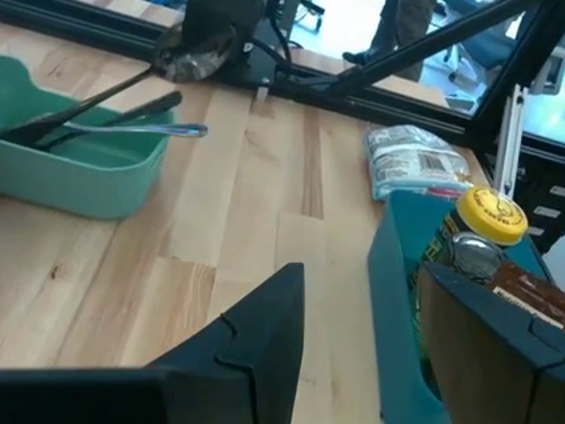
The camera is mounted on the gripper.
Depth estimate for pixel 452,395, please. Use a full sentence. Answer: The distance from the camera to pixel 452,395 is 84 millimetres.
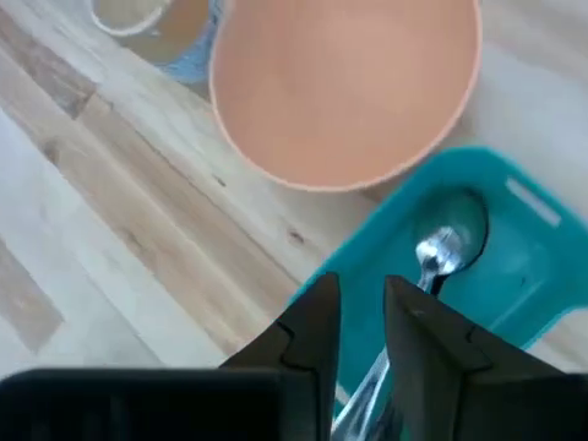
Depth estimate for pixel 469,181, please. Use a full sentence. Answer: The distance from the camera to pixel 469,181 is 228 millimetres.
